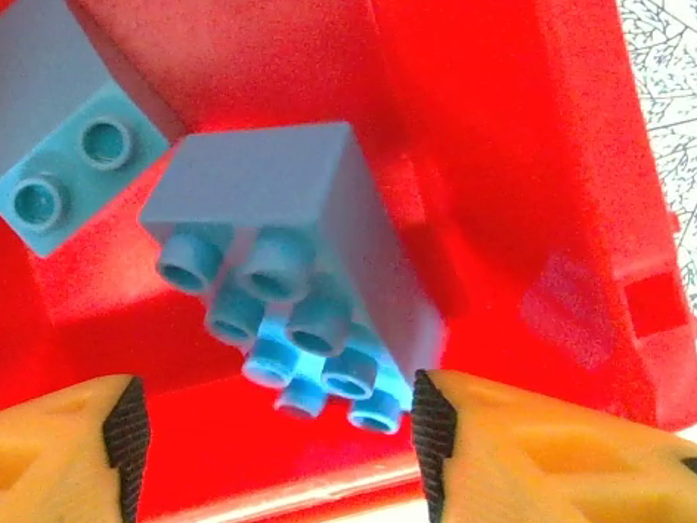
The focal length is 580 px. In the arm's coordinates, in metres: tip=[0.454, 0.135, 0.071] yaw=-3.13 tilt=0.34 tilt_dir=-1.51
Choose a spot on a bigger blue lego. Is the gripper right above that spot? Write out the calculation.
Bigger blue lego: pixel (291, 254)
Spot straight below the gripper: (280, 377)
Offset right in the image ≈ 0.001 m
Offset up in the image ≈ 0.025 m
Image right, in the arm's axes = (cos(yaw), sin(yaw)) = (cos(-3.13), sin(-3.13)) = (-1.000, -0.012)
Image up, in the arm's axes = (-sin(yaw), cos(yaw)) = (0.012, -1.000)
Move = offset right × image right + offset up × image up = 0.001 × (-1.000, -0.012) + 0.025 × (0.012, -1.000) = (-0.001, -0.025) m
Goal = tip + move = (0.454, 0.135) + (-0.001, -0.025) = (0.453, 0.110) m
Distance to move = √((-0.001)² + (-0.025)²) = 0.025 m
Lined up (within 0.02 m)? 0.025 ≥ 0.02, so no
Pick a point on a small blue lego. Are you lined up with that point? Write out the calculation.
Small blue lego: pixel (55, 130)
Spot straight below the gripper: (280, 377)
Offset right in the image ≈ -0.038 m
Offset up in the image ≈ 0.044 m
Image right, in the arm's axes = (cos(yaw), sin(yaw)) = (cos(-3.13), sin(-3.13)) = (-1.000, -0.012)
Image up, in the arm's axes = (-sin(yaw), cos(yaw)) = (0.012, -1.000)
Move = offset right × image right + offset up × image up = -0.038 × (-1.000, -0.012) + 0.044 × (0.012, -1.000) = (0.039, -0.044) m
Goal = tip + move = (0.454, 0.135) + (0.039, -0.044) = (0.493, 0.091) m
Distance to move = √(0.039² + (-0.044)²) = 0.059 m
Lined up (within 0.02 m)? 0.059 ≥ 0.02, so no
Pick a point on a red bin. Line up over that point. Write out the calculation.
Red bin: pixel (507, 48)
Spot straight below the gripper: (280, 377)
Offset right in the image ≈ 0.031 m
Offset up in the image ≈ 0.055 m
Image right, in the arm's axes = (cos(yaw), sin(yaw)) = (cos(-3.13), sin(-3.13)) = (-1.000, -0.012)
Image up, in the arm's axes = (-sin(yaw), cos(yaw)) = (0.012, -1.000)
Move = offset right × image right + offset up × image up = 0.031 × (-1.000, -0.012) + 0.055 × (0.012, -1.000) = (-0.030, -0.055) m
Goal = tip + move = (0.454, 0.135) + (-0.030, -0.055) = (0.424, 0.080) m
Distance to move = √((-0.030)² + (-0.055)²) = 0.063 m
Lined up already (within 0.02 m)? 0.063 ≥ 0.02, so no
